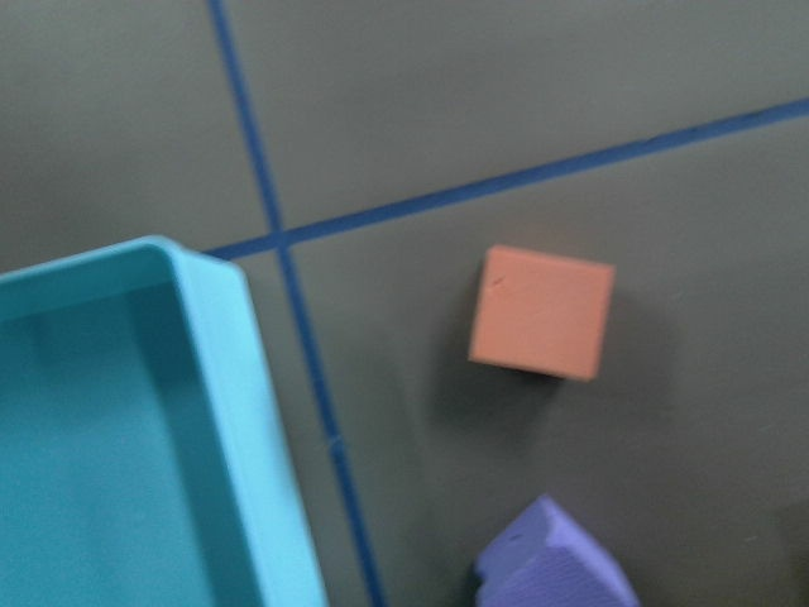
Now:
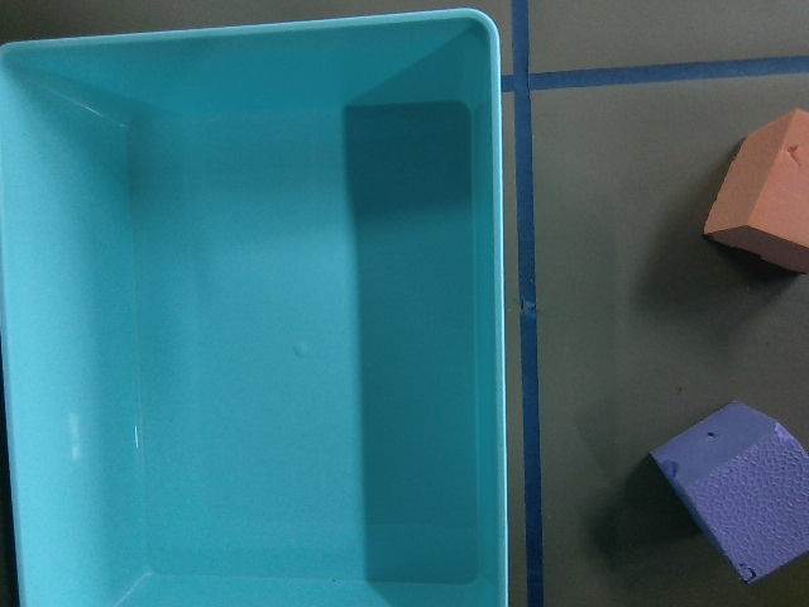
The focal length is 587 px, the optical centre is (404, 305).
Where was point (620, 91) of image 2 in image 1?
[369, 231]
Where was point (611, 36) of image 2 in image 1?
[349, 182]
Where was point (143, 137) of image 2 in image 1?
out of view
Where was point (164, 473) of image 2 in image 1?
out of view
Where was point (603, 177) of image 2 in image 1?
[373, 311]
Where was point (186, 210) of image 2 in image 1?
out of view
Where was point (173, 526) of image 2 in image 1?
out of view
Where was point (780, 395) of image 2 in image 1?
[581, 480]
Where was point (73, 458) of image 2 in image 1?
out of view
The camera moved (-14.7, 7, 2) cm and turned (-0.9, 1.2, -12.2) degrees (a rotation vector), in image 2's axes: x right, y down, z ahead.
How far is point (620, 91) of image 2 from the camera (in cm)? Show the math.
In image 1: (369, 231)
Lens distortion: small
Corrected for the turn = (369, 231) rotated by (0.9, -1.2, 12.2) degrees = (374, 215)
Parallax in x = 374 - 620 = -246 px
Pixels from centre = 374 - 404 = -30 px
Depth = (focal length * move right - pixels from centre * move ahead) / parallax = (587 * (-14.7) - (-30) * 2) / (-246) = (-8628.9 - (-60)) / (-246) = -8568.9 / (-246) = 34.8 cm
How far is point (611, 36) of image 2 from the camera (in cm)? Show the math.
In image 1: (349, 182)
Lens distortion: small
Corrected for the turn = (349, 182) rotated by (0.9, -1.2, 12.2) degrees = (365, 162)
Parallax in x = 365 - 611 = -246 px
Pixels from centre = 365 - 404 = -39 px
Depth = (focal length * move right - pixels from centre * move ahead) / parallax = (587 * (-14.7) - (-39) * 2) / (-246) = (-8628.9 - (-78)) / (-246) = -8550.9 / (-246) = 34.8 cm
